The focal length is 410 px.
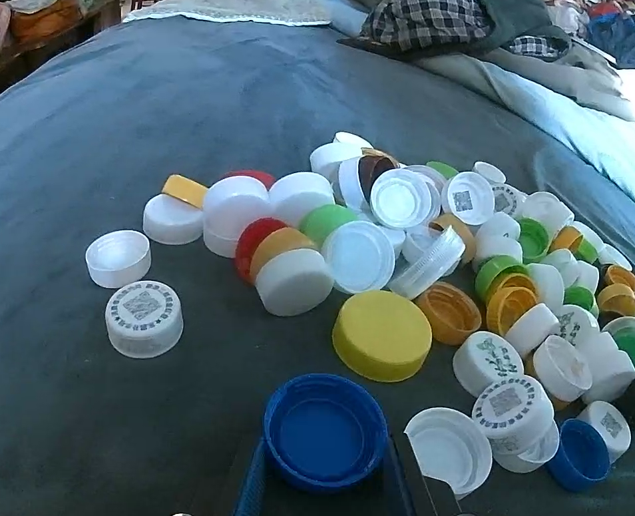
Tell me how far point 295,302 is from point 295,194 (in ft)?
0.177

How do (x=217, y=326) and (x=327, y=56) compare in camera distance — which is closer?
(x=217, y=326)

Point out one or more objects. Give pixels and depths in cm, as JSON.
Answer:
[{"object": "big yellow cap", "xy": [383, 337], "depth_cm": 15.1}, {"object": "large blue cap", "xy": [323, 437], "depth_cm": 11.9}, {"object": "grey-blue blanket", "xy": [20, 293], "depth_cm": 14.8}]

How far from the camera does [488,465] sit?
4.54 inches

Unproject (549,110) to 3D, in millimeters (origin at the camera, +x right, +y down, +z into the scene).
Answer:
(375, -265, 571)

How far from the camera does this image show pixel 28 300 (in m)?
0.146

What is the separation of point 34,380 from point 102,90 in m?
0.314

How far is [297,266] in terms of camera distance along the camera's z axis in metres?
0.156

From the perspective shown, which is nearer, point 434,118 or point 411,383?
point 411,383

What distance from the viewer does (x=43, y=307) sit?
0.145 m

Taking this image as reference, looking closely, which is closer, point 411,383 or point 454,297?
point 411,383

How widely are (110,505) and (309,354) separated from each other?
0.295ft

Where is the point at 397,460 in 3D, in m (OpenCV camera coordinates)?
(0.021, 0.052, 0.096)

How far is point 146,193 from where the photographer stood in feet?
0.708

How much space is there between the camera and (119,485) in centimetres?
10.0

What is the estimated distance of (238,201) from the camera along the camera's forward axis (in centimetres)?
17.8

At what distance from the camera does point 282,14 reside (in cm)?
74.5

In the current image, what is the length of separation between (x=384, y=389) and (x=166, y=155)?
20.1cm
